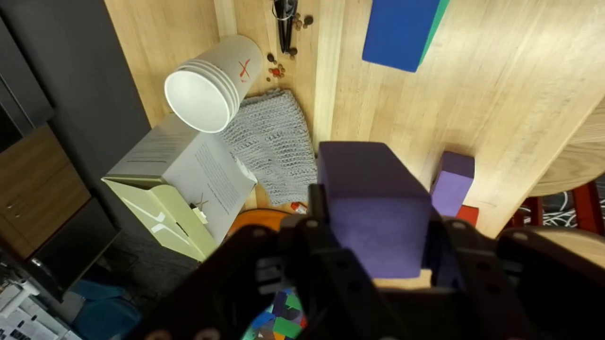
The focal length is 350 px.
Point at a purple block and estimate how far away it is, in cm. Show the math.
Position in the image: (378, 240)
Edges: (328, 210), (434, 210)
Apparent span = 434 - 328 = 106 px
Actual span ≈ 4.0 cm
Distance from the camera = focal length * actual span / apparent span = 350 * 4.0 / 106 = 13.2 cm
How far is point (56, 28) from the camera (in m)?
1.75
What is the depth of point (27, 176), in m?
2.25
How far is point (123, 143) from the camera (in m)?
2.24
